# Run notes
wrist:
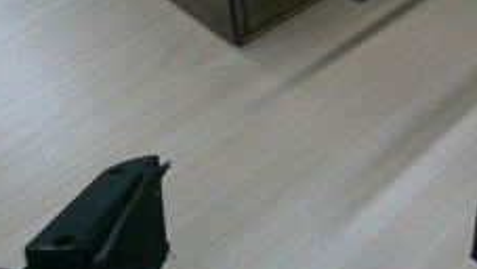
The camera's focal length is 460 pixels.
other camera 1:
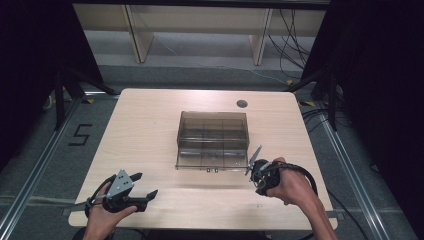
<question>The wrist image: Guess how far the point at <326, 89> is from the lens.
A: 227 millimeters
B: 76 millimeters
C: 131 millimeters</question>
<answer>A: 227 millimeters</answer>
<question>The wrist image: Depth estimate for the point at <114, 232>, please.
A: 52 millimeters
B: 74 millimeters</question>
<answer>B: 74 millimeters</answer>
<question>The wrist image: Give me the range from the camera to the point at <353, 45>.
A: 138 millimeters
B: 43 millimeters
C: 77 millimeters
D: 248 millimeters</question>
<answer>D: 248 millimeters</answer>
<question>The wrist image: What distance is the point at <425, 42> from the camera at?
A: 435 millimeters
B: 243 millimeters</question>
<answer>B: 243 millimeters</answer>
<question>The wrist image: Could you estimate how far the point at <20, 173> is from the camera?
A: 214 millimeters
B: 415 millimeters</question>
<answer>A: 214 millimeters</answer>
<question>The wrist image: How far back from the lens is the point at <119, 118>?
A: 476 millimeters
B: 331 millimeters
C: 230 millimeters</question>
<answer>C: 230 millimeters</answer>
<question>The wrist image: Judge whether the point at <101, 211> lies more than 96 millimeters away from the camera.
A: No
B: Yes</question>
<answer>A: No</answer>
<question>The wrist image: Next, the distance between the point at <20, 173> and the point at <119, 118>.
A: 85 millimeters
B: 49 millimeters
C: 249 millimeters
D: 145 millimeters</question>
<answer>B: 49 millimeters</answer>
